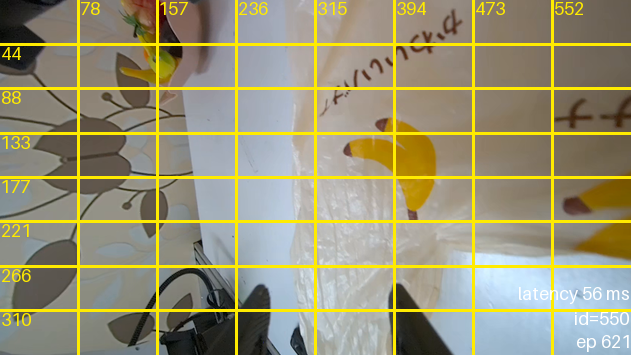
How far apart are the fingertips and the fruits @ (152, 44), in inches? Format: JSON {"estimate_in": 17.7}
